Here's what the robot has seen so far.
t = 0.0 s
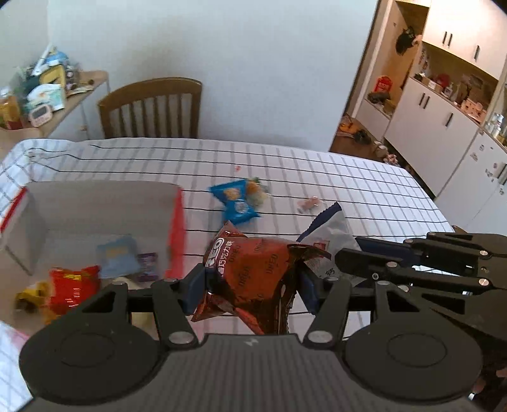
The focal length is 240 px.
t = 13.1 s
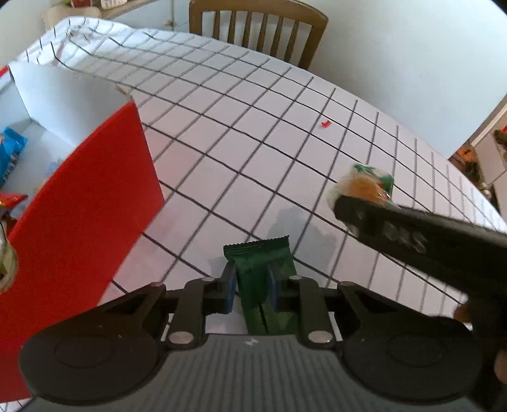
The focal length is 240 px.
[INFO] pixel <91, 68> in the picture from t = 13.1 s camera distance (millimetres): 274
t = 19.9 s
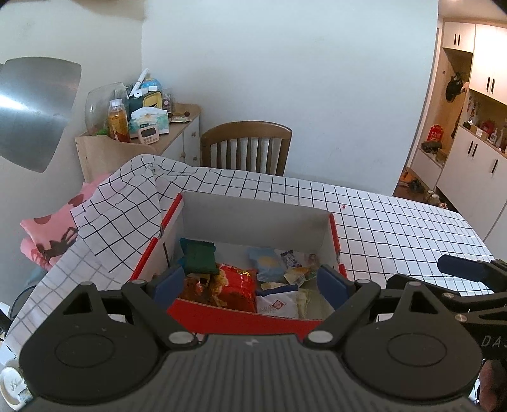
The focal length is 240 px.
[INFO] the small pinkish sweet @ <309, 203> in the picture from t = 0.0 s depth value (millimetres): 453
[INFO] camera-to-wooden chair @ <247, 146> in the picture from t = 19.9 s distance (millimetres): 1110
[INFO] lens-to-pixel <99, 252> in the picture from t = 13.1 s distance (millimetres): 129
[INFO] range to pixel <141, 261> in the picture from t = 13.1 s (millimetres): 169
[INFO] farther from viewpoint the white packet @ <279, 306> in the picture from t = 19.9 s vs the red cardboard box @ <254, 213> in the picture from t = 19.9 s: red cardboard box
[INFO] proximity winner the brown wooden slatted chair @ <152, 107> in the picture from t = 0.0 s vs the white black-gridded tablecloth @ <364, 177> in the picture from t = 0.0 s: white black-gridded tablecloth
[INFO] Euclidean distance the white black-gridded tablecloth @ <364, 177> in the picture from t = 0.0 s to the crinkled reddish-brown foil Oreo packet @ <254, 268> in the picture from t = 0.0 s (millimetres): 549
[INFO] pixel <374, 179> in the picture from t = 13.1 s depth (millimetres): 156
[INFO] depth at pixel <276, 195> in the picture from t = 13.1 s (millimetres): 213
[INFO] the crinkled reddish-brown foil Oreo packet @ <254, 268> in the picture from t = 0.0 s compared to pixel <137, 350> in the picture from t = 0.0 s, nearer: pixel <137, 350> in the picture from t = 0.0 s
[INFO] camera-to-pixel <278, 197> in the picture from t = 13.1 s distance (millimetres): 213
